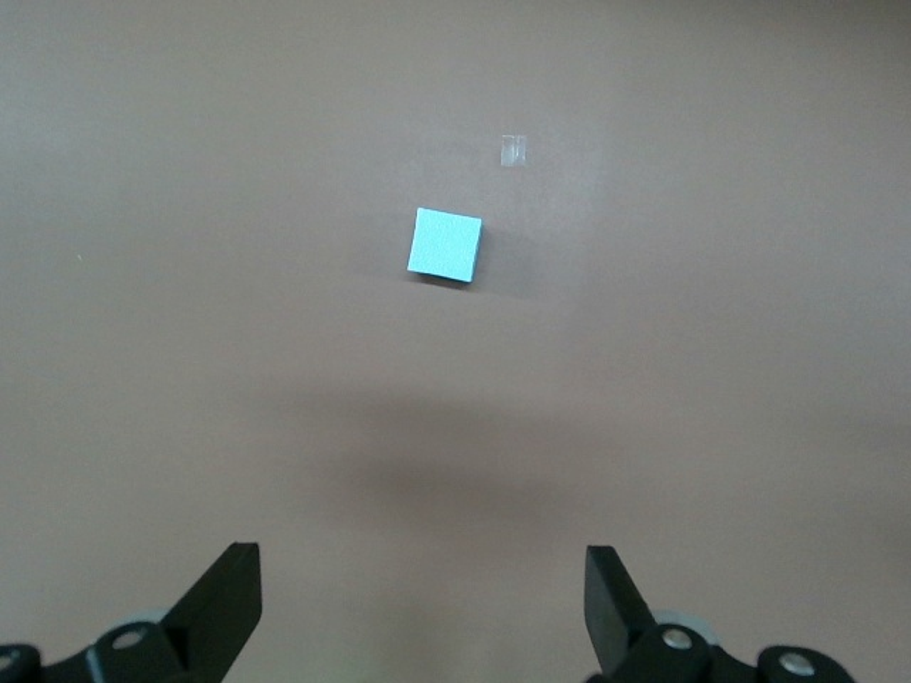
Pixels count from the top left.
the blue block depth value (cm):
54
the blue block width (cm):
6
